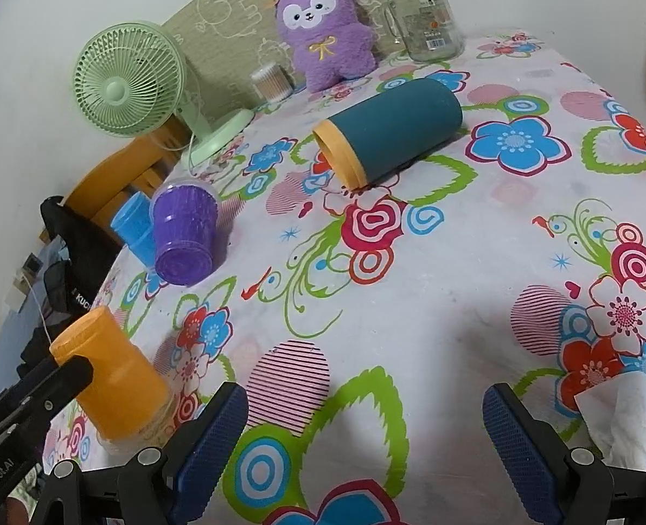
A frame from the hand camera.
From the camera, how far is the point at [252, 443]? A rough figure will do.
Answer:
6 in.
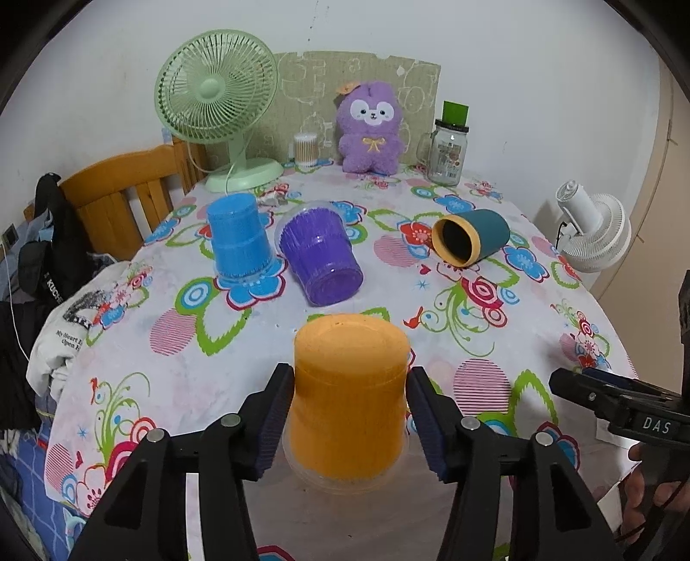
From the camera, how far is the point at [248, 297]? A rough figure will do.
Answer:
10 in.
